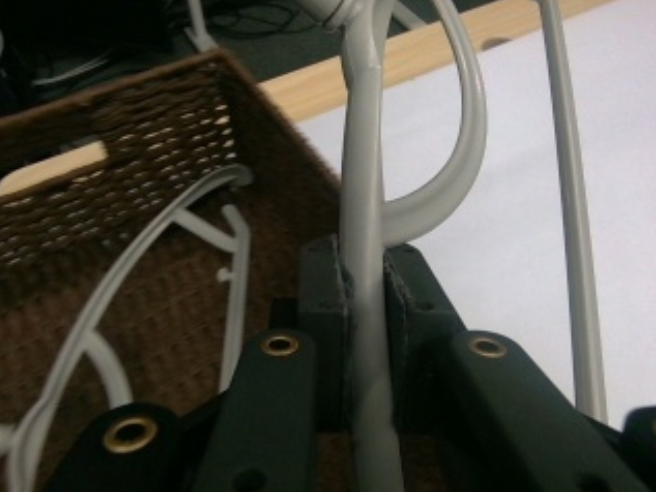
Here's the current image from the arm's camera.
(1) Which is at less depth: the spot at pixel (299, 178) or the spot at pixel (570, 17)?
Solution: The spot at pixel (299, 178)
(2) The basket at pixel (135, 131) or the spot at pixel (495, 410): which one is nearer the camera?
Solution: The spot at pixel (495, 410)
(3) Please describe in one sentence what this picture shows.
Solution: A dark gripper holds a light grey plastic hanger near a brown wicker basket containing another hanger, with a white surface edged in light wood to the right.
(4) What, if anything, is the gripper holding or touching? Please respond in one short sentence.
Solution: The gripper is holding a light grey plastic hanger.
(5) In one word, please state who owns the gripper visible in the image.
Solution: Unknown
(6) More than 65cm between the camera and the spot at pixel (135, 375)? Return a boolean.
Solution: False
